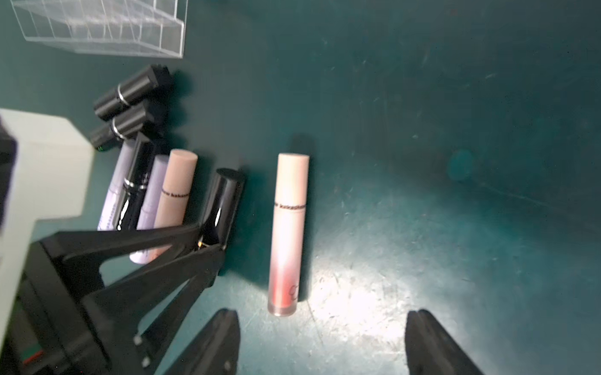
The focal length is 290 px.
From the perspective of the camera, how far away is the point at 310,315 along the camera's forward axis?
7.62 inches

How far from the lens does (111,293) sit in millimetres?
136

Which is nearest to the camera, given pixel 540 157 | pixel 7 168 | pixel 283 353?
pixel 7 168

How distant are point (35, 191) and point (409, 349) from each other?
12.6 centimetres

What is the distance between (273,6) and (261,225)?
5.48 inches

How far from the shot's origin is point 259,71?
196mm

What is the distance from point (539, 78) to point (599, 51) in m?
0.023

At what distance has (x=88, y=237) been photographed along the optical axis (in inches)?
5.92

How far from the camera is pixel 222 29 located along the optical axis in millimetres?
207

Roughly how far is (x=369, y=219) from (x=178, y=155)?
0.140 metres

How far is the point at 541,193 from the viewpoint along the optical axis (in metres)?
0.130

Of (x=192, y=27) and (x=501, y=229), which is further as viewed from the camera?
(x=192, y=27)

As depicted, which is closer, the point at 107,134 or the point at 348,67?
the point at 348,67

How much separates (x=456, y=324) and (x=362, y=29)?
16.0cm

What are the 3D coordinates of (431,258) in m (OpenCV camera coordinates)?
(0.071, 0.035, 0.156)

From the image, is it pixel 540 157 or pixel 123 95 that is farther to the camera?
pixel 123 95

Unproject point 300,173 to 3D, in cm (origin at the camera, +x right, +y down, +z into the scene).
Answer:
(0.1, -0.9, 17.6)

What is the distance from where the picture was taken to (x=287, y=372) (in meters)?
0.205

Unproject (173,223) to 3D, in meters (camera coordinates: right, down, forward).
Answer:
(-0.094, 0.024, 0.224)

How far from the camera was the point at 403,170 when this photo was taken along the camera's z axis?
0.158 metres

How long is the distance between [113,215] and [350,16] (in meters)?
0.226

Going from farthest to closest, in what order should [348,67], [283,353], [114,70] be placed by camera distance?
1. [114,70]
2. [283,353]
3. [348,67]

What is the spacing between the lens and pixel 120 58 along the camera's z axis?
263 millimetres
